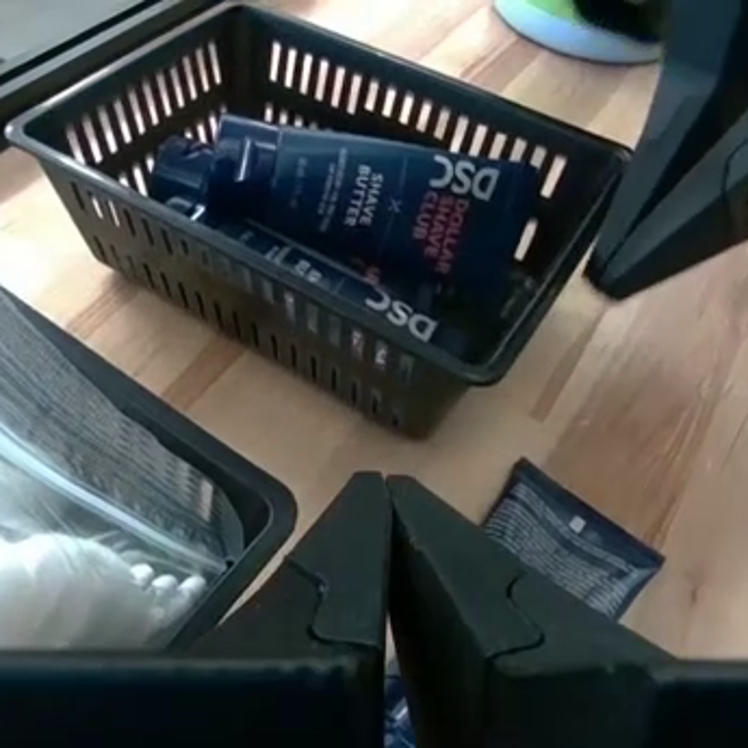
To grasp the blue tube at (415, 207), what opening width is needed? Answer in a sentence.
A gripper closing on the blue tube at (415, 207) needs an opening of about 3.6 centimetres.
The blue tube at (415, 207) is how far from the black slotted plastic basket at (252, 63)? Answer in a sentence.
Going straight from the black slotted plastic basket at (252, 63) to the blue tube at (415, 207) covers 9.9 centimetres.
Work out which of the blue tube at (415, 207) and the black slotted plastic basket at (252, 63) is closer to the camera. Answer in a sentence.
Of the blue tube at (415, 207) and the black slotted plastic basket at (252, 63), the one in front from the camera's view is the blue tube.
